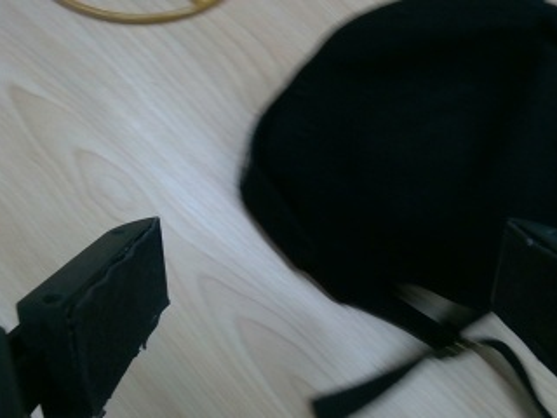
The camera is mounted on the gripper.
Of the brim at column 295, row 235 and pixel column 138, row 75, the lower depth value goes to the brim at column 295, row 235.
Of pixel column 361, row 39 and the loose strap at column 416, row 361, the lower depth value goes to pixel column 361, row 39.
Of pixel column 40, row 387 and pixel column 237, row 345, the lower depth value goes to pixel column 40, row 387.
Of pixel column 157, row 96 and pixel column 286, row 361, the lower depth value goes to pixel column 286, row 361.
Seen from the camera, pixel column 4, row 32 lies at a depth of 23cm.
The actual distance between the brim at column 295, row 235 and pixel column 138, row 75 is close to 14cm.
